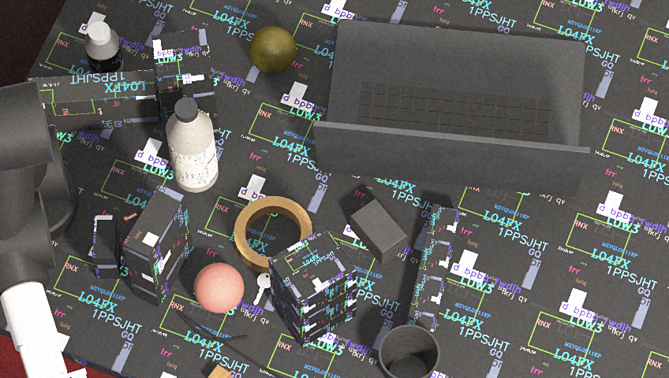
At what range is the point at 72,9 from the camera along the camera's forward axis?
3044 millimetres

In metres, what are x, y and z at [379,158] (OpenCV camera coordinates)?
(0.060, -0.040, 2.831)

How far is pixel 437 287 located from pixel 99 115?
1.717 feet

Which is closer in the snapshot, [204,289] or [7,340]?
[204,289]

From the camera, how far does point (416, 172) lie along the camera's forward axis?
2876 mm

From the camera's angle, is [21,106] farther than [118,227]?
No

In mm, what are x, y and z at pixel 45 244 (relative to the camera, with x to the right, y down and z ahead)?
(-354, 68, 2616)

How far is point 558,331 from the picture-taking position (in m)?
2.834

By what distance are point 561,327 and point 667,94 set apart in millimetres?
383

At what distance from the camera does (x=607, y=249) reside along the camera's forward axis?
288.3 cm

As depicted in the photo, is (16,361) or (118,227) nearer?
(118,227)

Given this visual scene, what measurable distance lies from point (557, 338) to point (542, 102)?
344 mm

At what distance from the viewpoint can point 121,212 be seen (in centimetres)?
291.1

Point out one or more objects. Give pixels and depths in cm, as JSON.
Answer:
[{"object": "ball", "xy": [272, 50], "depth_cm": 294.3}]

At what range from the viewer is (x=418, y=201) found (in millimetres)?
2914

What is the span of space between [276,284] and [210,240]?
183 millimetres

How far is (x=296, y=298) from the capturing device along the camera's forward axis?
268.3 cm

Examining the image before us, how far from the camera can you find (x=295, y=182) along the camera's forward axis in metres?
2.928
